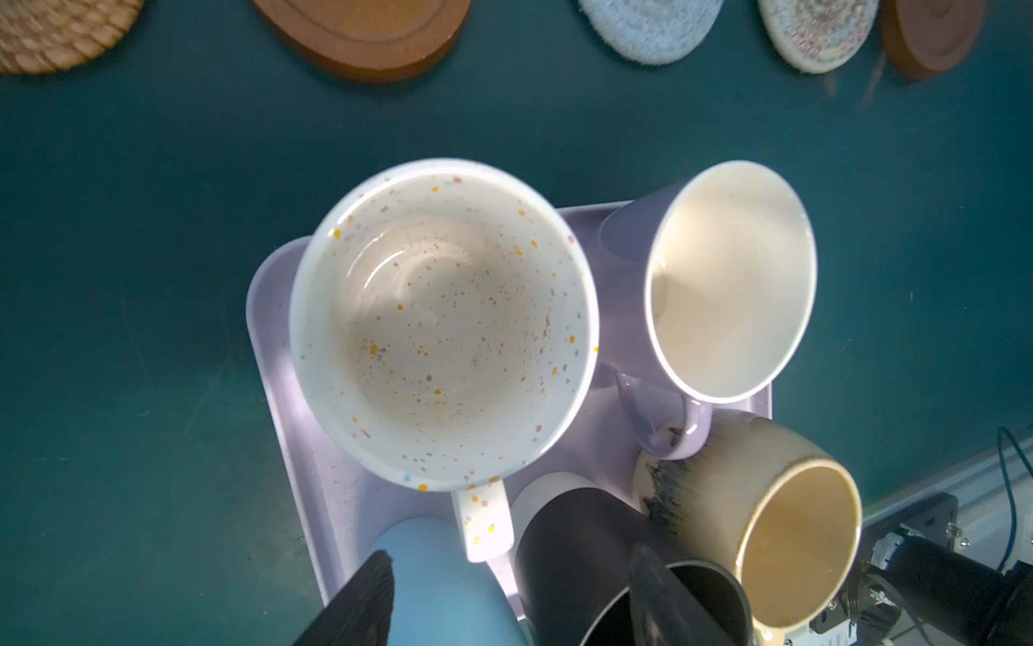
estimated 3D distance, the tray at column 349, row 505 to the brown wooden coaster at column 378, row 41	212 millimeters
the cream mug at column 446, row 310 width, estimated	89 millimeters
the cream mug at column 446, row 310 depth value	182 millimeters
